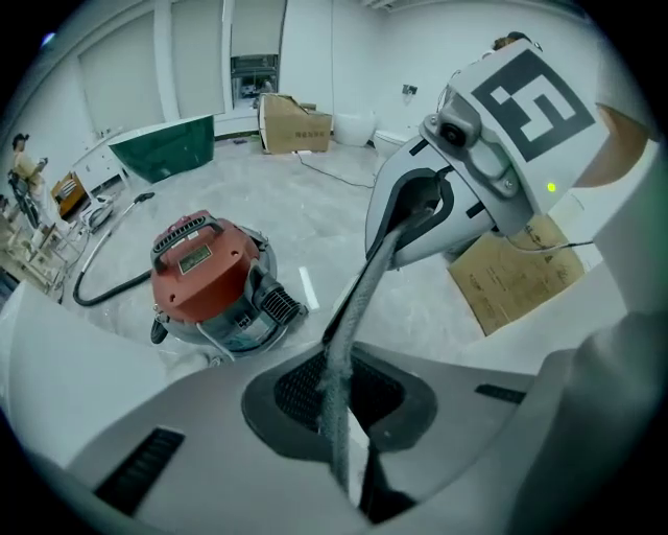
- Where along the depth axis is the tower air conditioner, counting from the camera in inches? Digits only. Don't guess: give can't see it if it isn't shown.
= can't see it
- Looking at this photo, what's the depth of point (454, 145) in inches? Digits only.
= 3.0
